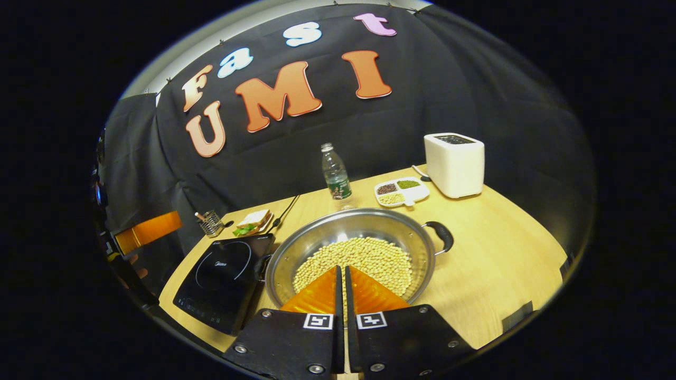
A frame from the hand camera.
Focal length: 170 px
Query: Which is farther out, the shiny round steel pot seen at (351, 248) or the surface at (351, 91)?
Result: the surface at (351, 91)
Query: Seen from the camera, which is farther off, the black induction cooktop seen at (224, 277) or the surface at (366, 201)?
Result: the surface at (366, 201)
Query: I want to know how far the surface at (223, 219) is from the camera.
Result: ~72.3 centimeters
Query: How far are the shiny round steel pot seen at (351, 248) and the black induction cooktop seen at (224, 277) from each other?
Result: ~29.2 centimeters
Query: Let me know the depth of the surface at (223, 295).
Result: ~20.9 centimeters
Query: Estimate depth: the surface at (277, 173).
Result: ~76.5 centimeters
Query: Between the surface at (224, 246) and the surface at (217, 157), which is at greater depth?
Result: the surface at (217, 157)
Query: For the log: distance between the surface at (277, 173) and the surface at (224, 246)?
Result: ~47.7 centimeters
